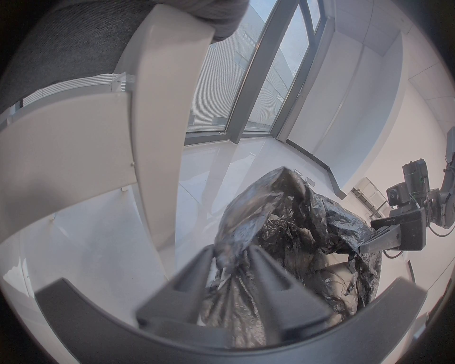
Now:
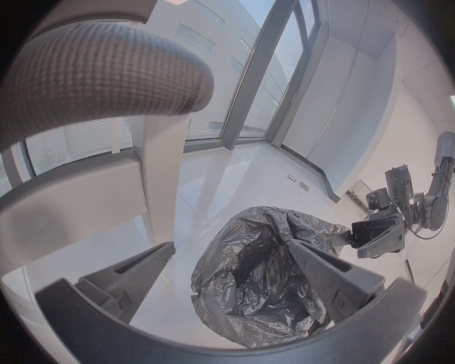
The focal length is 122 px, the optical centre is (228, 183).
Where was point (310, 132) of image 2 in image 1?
[316, 128]
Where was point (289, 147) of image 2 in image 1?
[295, 142]
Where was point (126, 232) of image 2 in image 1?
[126, 225]
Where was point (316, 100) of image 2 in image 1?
[322, 95]
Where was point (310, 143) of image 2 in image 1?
[316, 139]
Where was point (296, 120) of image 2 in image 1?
[302, 114]
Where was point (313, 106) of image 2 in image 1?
[320, 101]
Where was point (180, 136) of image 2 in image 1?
[195, 66]
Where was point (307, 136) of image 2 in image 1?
[313, 131]
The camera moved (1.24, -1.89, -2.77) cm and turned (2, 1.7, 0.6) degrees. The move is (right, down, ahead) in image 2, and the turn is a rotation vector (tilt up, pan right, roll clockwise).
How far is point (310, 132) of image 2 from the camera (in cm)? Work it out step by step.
In image 1: (316, 128)
Lens distortion: too large to triangulate
Depth by eye ≈ 199.4 cm
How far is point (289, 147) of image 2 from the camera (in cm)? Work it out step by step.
In image 1: (295, 142)
Lens distortion: too large to triangulate
Depth by eye ≈ 229.3 cm
